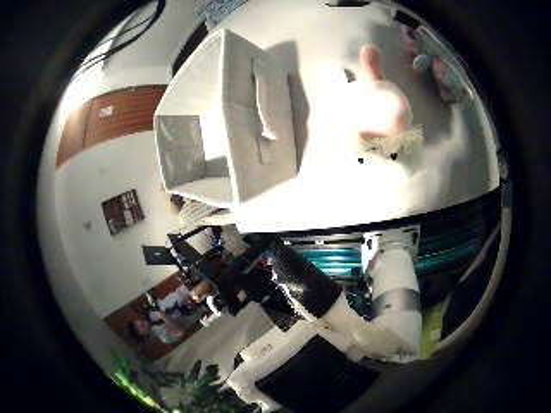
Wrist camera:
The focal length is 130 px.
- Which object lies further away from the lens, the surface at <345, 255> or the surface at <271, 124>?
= surface at <345, 255>
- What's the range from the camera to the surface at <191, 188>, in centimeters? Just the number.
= 26.0
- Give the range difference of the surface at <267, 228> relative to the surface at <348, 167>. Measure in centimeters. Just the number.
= 15.4
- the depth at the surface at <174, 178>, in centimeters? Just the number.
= 32.3
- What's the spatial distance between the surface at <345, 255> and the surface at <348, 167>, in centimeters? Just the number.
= 22.9
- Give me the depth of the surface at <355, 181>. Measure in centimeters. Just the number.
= 19.7
